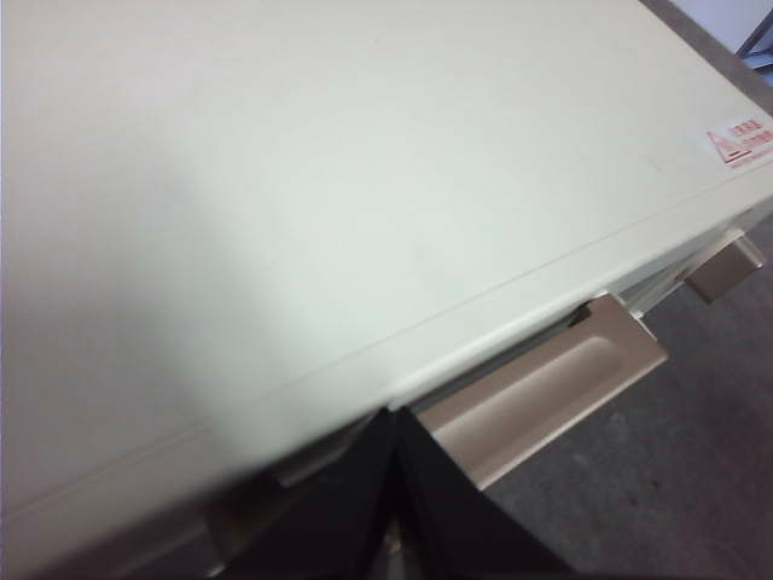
Compared with the fingertips, the cream Toshiba oven at pixel (362,181) sits off to the side by one centimetre left.
To line the gripper up with the beige handle at pixel (542,393), it needs to move four centimetres right.
Along the tool axis, the beige handle at pixel (542,393) sits beyond the tool tip by two centimetres.
